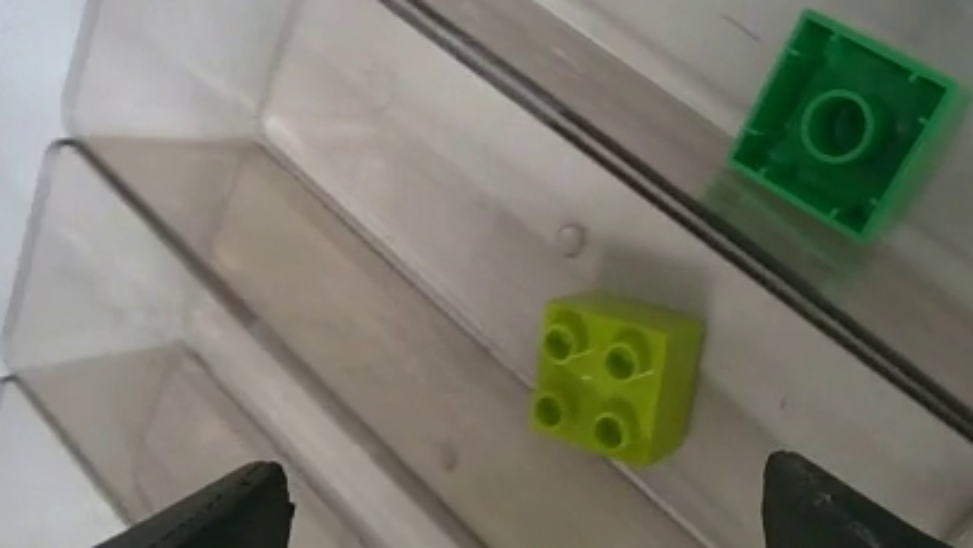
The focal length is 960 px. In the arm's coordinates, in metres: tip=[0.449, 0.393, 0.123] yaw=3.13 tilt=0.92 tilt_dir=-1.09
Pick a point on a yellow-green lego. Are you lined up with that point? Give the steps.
Yellow-green lego: pixel (619, 358)
Going straight down, the gripper lands at: (726, 408)
Error right in the picture ~ -0.016 m
Error up in the picture ~ 0.013 m
Picture right, in the arm's axes = (cos(yaw), sin(yaw)) = (cos(3.13), sin(3.13)) = (-1.000, 0.012)
Picture up, in the arm's axes = (-sin(yaw), cos(yaw)) = (-0.012, -1.000)
Move = error right * picture right + error up * picture up = -0.016 * (-1.000, 0.012) + 0.013 * (-0.012, -1.000) = (0.016, -0.013) m
Goal = tip + move = (0.449, 0.393) + (0.016, -0.013) = (0.465, 0.380) m
Length of the move = sqrt(0.016**2 + (-0.013)**2) = 0.021 m
Lined up (within 0.02 m)? 0.021 >= 0.02, so no
